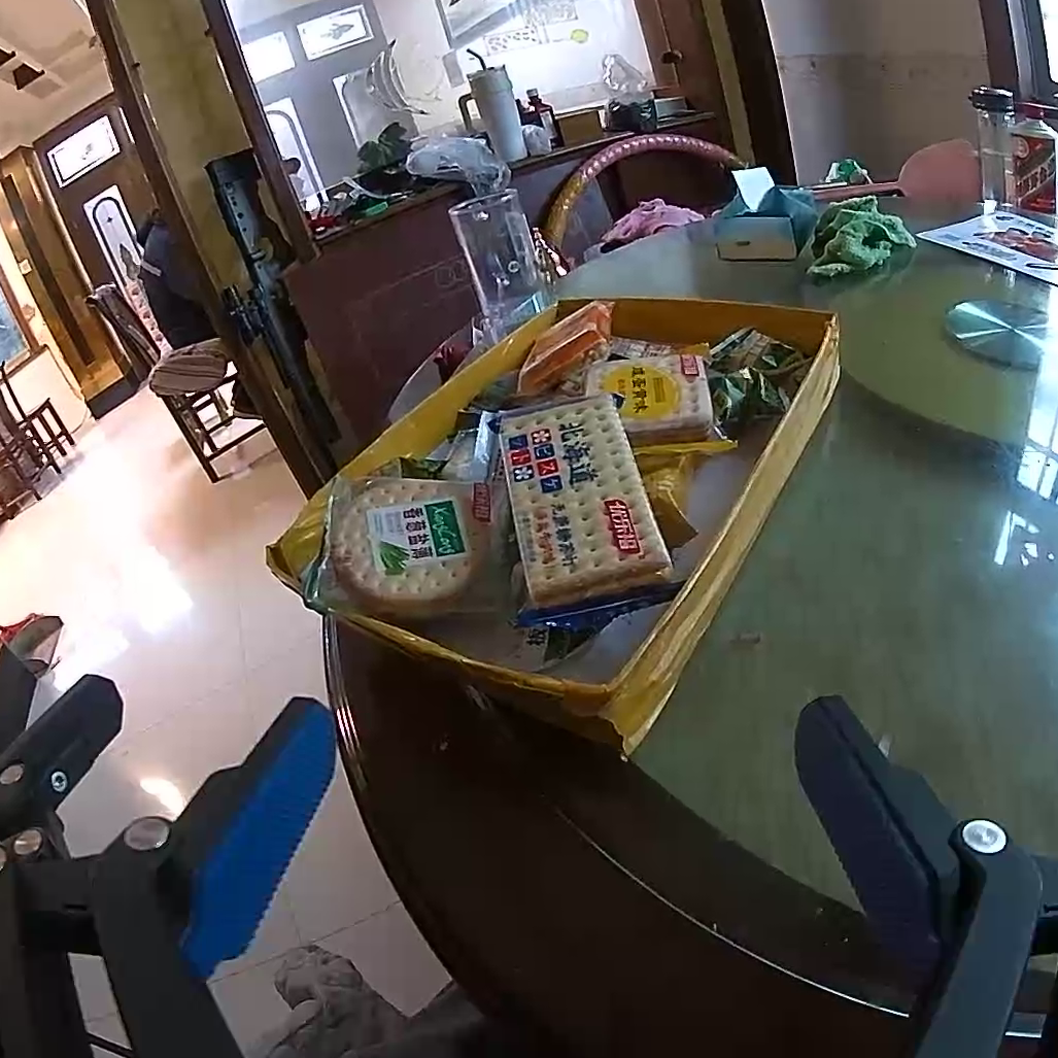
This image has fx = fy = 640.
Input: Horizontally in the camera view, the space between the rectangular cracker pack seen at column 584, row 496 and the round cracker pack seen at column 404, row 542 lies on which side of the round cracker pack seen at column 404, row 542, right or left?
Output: right
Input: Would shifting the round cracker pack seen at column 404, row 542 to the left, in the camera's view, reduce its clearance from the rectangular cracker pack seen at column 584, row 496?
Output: no
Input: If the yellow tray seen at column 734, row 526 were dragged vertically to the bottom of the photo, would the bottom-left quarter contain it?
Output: no
